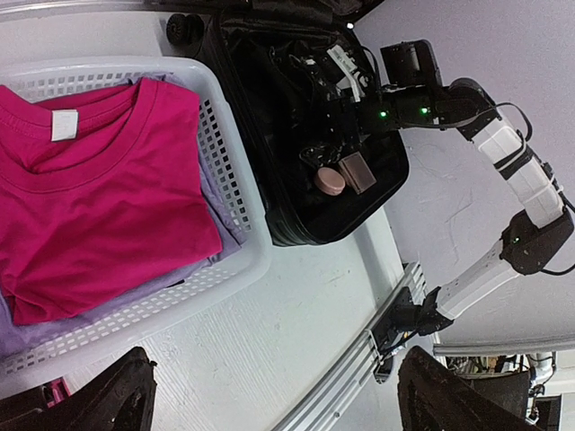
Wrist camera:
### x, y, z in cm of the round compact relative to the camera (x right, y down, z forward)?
7.9, -5.1, 49.9

